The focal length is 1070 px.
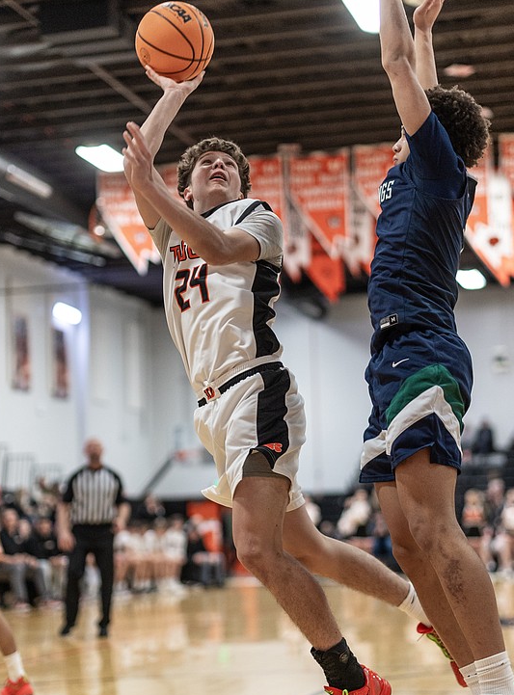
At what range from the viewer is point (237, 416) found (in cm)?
353

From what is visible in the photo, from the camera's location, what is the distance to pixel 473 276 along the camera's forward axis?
22.9m

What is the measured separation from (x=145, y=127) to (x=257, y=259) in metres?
0.59

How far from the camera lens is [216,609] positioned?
14.2m

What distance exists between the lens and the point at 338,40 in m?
11.8

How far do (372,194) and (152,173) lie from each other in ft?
34.2

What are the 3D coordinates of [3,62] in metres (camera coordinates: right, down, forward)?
(-2.85, -3.21, 12.05)

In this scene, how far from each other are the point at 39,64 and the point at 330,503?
1625 cm

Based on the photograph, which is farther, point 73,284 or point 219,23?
point 73,284

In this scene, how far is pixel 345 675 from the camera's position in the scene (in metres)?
3.39

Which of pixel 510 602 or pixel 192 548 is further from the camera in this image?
pixel 192 548

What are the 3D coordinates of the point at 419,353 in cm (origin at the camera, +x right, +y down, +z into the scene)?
(50, 2, 328)

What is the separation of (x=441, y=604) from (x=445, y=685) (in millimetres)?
2853

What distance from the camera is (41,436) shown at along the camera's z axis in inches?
888

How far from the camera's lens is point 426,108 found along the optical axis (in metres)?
3.28

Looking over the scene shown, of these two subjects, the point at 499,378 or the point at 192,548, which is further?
the point at 499,378

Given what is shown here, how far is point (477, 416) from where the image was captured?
27029 millimetres

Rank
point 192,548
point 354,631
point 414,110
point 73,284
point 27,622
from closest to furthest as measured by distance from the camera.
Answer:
point 414,110, point 354,631, point 27,622, point 192,548, point 73,284

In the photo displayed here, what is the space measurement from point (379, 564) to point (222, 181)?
1571mm

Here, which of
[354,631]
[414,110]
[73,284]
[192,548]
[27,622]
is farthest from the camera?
[73,284]

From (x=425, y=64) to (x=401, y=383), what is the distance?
1.32m

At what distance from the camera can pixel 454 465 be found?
323 centimetres

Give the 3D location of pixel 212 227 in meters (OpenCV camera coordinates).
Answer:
(-0.14, -0.38, 3.38)
